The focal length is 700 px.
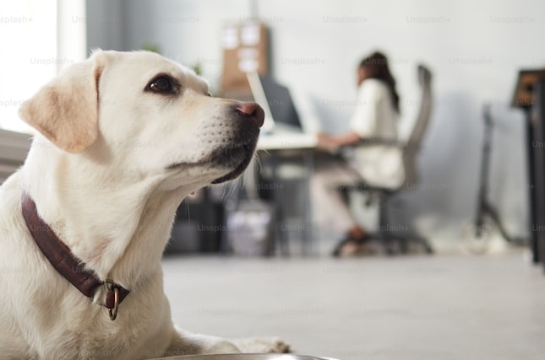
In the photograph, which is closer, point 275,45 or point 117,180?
point 117,180

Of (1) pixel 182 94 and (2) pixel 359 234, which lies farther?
(2) pixel 359 234

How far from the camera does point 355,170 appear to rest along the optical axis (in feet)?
18.8

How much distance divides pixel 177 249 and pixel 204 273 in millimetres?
2614

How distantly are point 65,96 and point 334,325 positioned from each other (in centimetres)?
116

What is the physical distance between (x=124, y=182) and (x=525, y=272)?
9.74 ft

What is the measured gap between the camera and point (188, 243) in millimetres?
6898

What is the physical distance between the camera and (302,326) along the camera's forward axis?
2.09 metres

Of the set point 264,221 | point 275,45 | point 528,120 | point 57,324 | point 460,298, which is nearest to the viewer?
point 57,324

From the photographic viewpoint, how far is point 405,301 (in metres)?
2.67

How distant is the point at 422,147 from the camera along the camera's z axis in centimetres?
679

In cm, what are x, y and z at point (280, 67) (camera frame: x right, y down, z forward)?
(8, -116, 721)

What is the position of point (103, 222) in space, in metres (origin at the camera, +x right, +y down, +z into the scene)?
(-0.29, 0.07, 1.22)

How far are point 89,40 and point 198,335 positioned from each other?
19.7 ft

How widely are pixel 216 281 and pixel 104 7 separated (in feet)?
15.0

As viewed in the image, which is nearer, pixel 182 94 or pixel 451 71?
pixel 182 94

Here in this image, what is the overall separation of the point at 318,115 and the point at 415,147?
1.57m

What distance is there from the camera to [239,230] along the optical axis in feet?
19.8

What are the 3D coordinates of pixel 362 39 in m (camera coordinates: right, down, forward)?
(0.91, -1.42, 7.08)

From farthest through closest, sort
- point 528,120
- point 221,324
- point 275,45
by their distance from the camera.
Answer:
point 275,45 > point 528,120 > point 221,324

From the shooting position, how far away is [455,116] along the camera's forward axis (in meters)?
6.78

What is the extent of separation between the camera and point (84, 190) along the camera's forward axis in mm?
1232

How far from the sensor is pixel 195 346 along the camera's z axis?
55.1 inches
